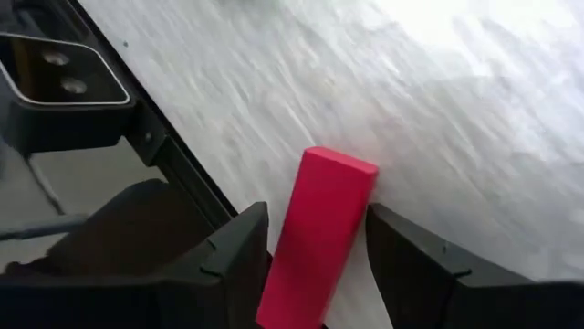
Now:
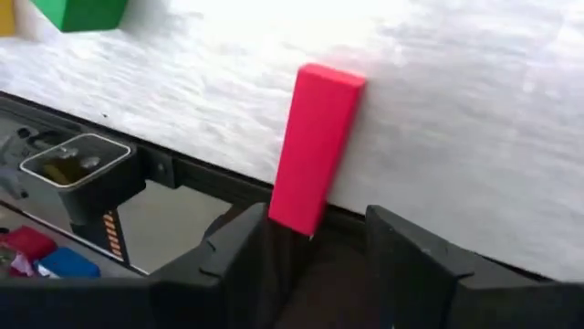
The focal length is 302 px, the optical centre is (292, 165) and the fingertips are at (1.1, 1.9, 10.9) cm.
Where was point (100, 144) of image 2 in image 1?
[99, 71]
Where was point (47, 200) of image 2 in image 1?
out of view
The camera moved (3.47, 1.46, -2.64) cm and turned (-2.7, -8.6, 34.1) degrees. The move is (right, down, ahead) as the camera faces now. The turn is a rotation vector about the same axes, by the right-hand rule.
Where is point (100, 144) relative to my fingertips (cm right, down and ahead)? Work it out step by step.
Match in image 1: (99, 71)
Lens distortion: small
Corrected for the turn = (99, 71) rotated by (2.7, 8.6, -34.1) degrees = (134, 168)
Shift in x = 134 - 100 = 34 px
Pixels from centre = 134 - 292 = -158 px
Depth = (focal length * move right - pixels from centre * move ahead) / shift = (302 * 3.47 - (-158) * (-2.64)) / 34 = (1047.94 - 417.12) / 34 = 630.82 / 34 = 18.6 cm
Right of the camera = (x - centre x) * depth / focal length = (100 - 292) * 18.6 / 302 = -11.8 cm
Down from the camera = (y - centre y) * depth / focal length = (144 - 165) * 18.6 / 302 = -1.3 cm
From the fingertips = (right, down, depth) - fingertips = (-11.8, -1.3, 18.6) - (1.1, 1.9, 10.9) = (-12.9, -3.2, 7.7) cm
Would closing now pinch that exact spot? no
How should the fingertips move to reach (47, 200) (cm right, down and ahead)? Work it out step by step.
Match in image 1: out of view, so can't triangulate
Estimated depth ≈ 16.5 cm
Right of the camera = (x - centre x) * depth / focal length = (47 - 292) * 16.5 / 302 = -13.4 cm
Down from the camera = (y - centre y) * depth / focal length = (200 - 165) * 16.5 / 302 = 1.9 cm
From the fingertips = (right, down, depth) - fingertips = (-13.4, 1.9, 16.5) - (1.1, 1.9, 10.9) = (-14.5, 0.0, 5.6) cm
Would closing now pinch that exact spot? no
